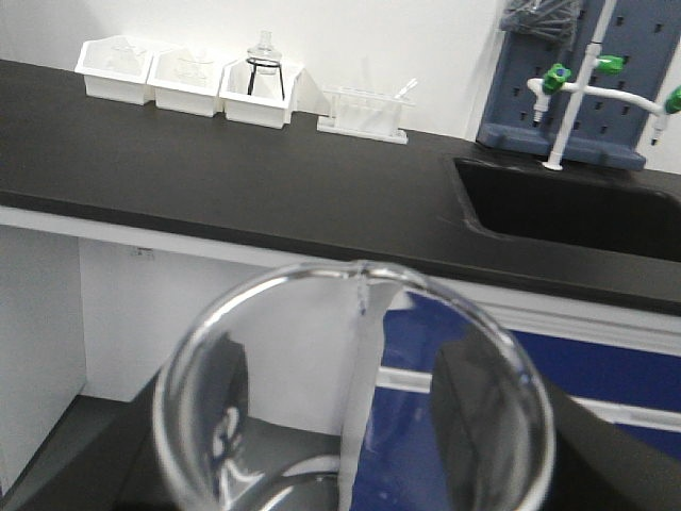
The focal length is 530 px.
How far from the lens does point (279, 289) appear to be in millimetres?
105

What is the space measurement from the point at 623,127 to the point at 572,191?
26.0 centimetres

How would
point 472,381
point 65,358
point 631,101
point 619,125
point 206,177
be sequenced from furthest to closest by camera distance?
point 619,125
point 65,358
point 631,101
point 206,177
point 472,381

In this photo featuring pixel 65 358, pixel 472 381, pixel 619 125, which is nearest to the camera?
pixel 472 381

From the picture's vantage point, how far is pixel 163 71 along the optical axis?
1174mm

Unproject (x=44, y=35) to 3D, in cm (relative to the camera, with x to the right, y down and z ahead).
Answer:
(-74.2, -50.5, 133.4)

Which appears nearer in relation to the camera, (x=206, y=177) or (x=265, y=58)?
(x=206, y=177)

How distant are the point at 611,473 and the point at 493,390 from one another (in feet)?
0.09

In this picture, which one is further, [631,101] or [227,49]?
[227,49]

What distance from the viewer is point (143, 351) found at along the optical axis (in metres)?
1.29

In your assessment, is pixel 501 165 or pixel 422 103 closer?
pixel 501 165

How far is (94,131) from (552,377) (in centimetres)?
88.8

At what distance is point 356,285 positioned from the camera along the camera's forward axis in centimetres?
10.9

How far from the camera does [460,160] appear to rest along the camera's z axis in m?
1.20

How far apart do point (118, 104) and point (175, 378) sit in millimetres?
1199

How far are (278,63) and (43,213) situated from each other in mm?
645

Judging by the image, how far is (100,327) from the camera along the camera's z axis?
1266mm

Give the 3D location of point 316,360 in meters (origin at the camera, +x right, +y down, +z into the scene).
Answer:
(-0.005, 0.027, 0.118)

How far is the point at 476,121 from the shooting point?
1.35m

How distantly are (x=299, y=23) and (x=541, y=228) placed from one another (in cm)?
75.5

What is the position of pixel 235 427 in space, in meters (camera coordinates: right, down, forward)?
(-0.020, 0.036, 0.101)

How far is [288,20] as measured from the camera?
1283mm

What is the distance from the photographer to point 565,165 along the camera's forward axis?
4.167 feet
